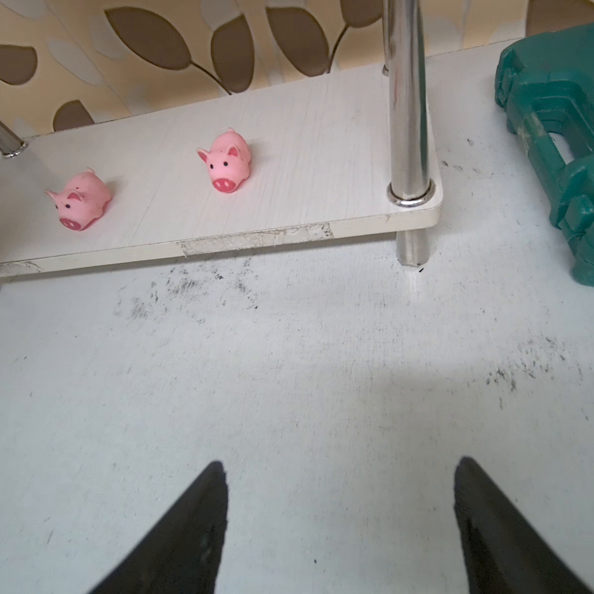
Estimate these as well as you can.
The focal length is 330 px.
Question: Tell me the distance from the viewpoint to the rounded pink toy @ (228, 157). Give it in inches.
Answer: Close to 10.4 in.

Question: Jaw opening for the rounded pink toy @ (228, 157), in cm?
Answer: 3.6 cm wide.

